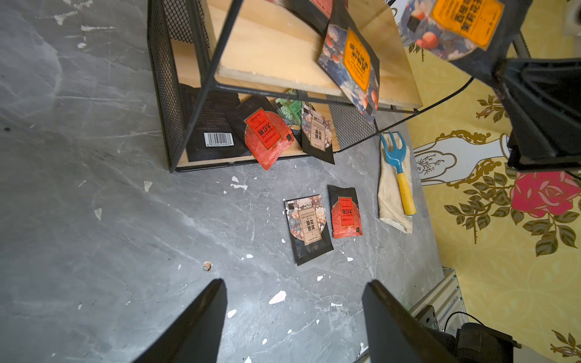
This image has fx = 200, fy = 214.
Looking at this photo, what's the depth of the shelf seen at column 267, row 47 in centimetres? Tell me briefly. It's roughly 12.6 centimetres from the lens.
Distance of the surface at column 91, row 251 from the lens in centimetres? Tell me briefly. Estimated at 18.0 centimetres.
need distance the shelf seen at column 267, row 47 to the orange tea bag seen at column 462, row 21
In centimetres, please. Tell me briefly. 12.9 centimetres
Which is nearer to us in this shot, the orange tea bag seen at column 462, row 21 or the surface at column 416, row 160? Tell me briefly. That's the orange tea bag seen at column 462, row 21.
